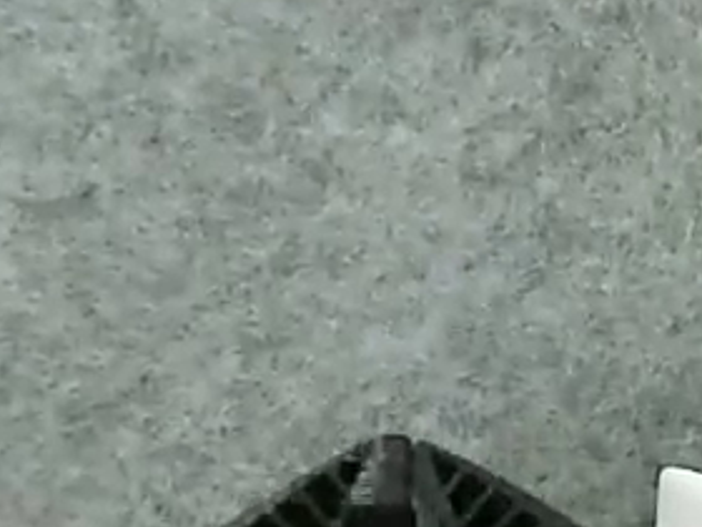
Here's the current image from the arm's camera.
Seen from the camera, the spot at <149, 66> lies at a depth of 6 inches.
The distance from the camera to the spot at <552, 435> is 6 inches.
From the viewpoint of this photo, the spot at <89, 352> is 6 inches away.
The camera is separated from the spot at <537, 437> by 6 inches.
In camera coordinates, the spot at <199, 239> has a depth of 6 inches.
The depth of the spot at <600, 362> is 6 inches.
